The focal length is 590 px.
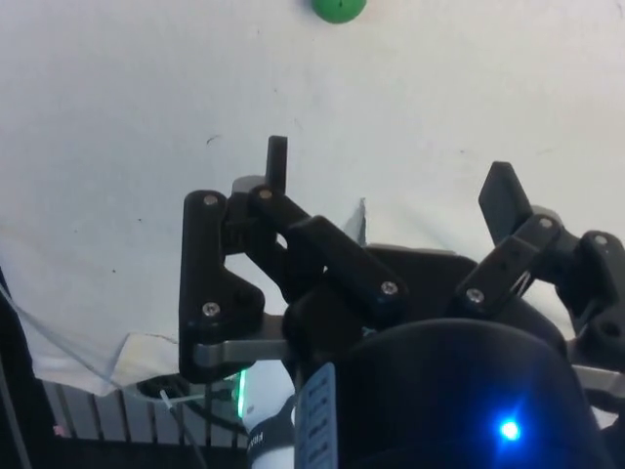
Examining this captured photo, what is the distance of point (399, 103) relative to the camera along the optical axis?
1.647 feet

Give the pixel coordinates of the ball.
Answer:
(339, 8)

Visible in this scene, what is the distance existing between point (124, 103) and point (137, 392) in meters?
0.448

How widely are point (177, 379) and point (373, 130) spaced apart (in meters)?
0.454

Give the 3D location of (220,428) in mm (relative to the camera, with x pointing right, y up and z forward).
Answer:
(-139, -271, 883)

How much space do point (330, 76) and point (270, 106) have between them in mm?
58

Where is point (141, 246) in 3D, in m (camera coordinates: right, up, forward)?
(-0.182, -0.002, 0.625)

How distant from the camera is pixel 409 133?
0.523 meters

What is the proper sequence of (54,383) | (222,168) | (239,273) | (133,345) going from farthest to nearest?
(54,383), (133,345), (239,273), (222,168)

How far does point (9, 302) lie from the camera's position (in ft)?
2.252

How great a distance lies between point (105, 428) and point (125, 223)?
1.421ft

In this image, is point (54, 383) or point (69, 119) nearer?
point (69, 119)

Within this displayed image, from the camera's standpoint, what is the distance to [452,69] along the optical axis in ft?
1.578

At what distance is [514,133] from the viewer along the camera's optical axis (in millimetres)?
522

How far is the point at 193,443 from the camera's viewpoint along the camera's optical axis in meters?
0.892

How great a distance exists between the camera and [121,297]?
2.235 feet

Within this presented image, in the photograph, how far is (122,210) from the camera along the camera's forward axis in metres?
0.591

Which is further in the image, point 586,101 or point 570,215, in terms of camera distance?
point 570,215
